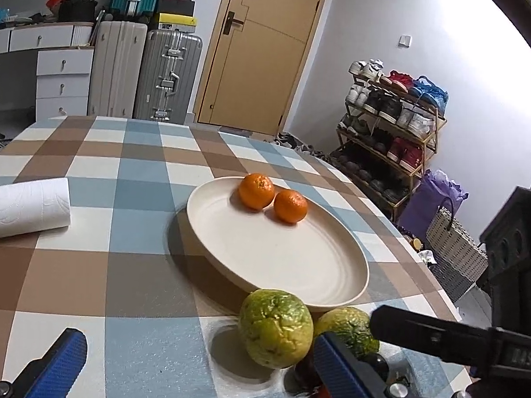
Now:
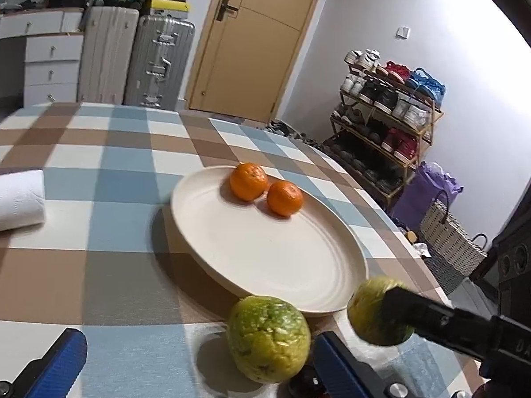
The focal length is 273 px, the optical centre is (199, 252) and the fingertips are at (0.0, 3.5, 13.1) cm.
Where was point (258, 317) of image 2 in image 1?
[266, 306]
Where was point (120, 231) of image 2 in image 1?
[139, 235]
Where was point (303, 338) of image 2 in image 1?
[307, 325]
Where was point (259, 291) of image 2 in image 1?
[267, 286]
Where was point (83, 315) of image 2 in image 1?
[106, 308]
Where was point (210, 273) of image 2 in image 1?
[224, 272]
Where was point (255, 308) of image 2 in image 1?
[263, 298]
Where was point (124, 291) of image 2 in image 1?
[144, 288]
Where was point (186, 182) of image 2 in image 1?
[199, 191]
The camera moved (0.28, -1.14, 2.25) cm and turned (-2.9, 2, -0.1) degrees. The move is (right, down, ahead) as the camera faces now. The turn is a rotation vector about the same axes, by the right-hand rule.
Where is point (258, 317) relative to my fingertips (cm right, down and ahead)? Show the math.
Same point in image 1: (266, 306)
Lens distortion: small
Without the rotation = (266, 306) rotated by (2.9, -2, 0.1) degrees = (255, 292)
Shift in y = 292 - 317 = -25 px
Pixels from centre = 292 - 252 = 40 px
Depth = (focal length × move down - pixels from centre × move ahead) / shift = (273 × (-1.14) - 40 × 2.25) / (-25) = (-311.22 - 90) / (-25) = -401.22 / (-25) = 16.0 cm
Right of the camera ≈ 3.6 cm
Down from the camera ≈ 4.0 cm
Offset = (right, down, depth) - fingertips = (3.6, 4.0, 16.0) - (0.0, 3.5, 13.1) = (3.6, 0.5, 2.9) cm
Would the fingertips close on that exact spot? no
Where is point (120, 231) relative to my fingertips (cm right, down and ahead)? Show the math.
Same point in image 1: (139, 235)
Lens distortion: small
Without the rotation = (139, 235) rotated by (2.9, -2, 0.1) degrees = (129, 221)
Shift in y = 221 - 231 = -10 px
Pixels from centre = 221 - 252 = -31 px
Depth = (focal length × move down - pixels from centre × move ahead) / shift = (273 × (-1.14) - (-31) × 2.25) / (-10) = (-311.22 - (-69.75)) / (-10) = -241.47 / (-10) = 24.1 cm
Right of the camera ≈ -7.2 cm
Down from the camera ≈ -2.0 cm
Offset = (right, down, depth) - fingertips = (-7.2, -2.0, 24.1) - (0.0, 3.5, 13.1) = (-7.2, -5.5, 11.0) cm
Would the fingertips close on that exact spot? no
